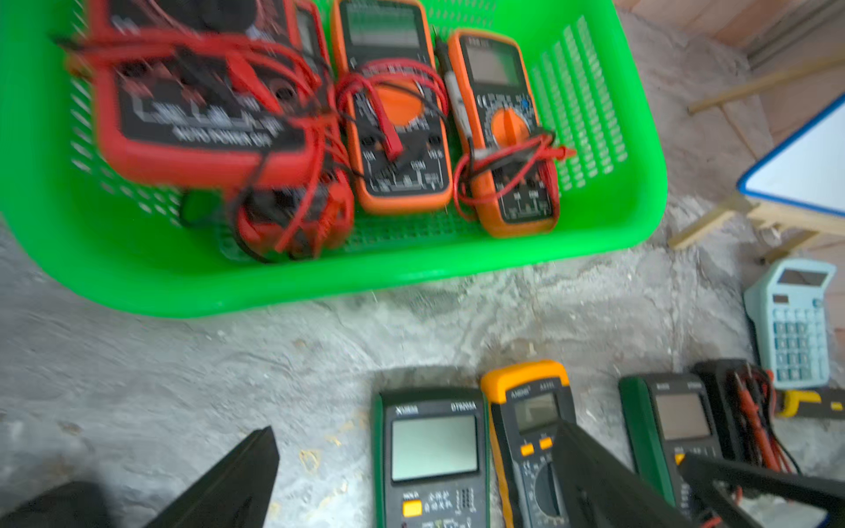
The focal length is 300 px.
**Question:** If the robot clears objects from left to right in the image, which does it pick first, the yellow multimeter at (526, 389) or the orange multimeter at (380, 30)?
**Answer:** The orange multimeter.

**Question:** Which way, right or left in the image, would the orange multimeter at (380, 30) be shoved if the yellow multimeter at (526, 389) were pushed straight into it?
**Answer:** Left.

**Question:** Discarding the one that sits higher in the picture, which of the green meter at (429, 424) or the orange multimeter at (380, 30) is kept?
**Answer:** The green meter.

